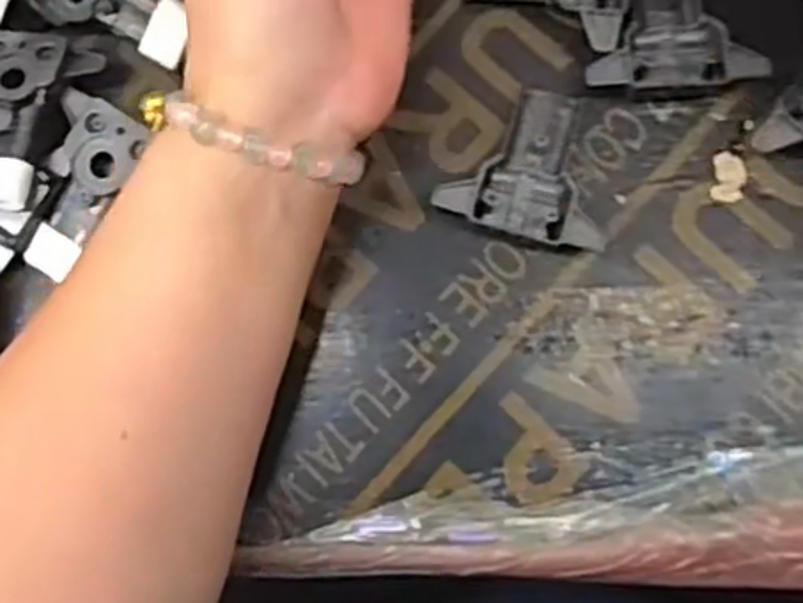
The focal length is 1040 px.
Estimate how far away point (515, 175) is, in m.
0.357
